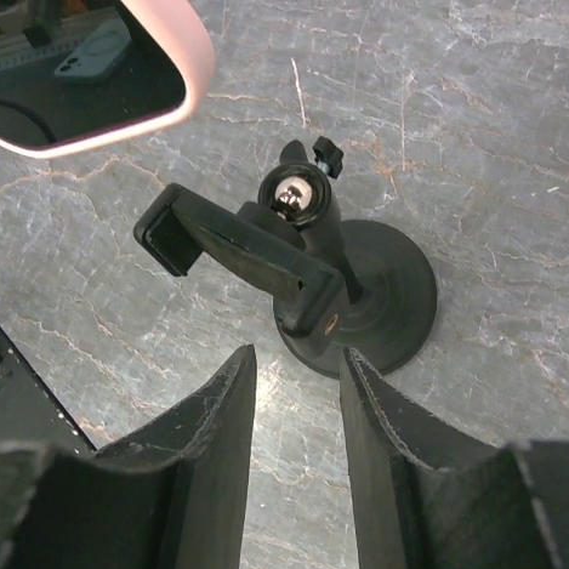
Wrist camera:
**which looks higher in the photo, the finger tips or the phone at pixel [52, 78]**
The phone at pixel [52, 78].

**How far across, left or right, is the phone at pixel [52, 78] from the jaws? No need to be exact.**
5 centimetres to the left.

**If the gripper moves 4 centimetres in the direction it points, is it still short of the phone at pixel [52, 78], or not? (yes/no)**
No.

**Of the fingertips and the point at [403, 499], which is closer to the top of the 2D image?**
The fingertips.

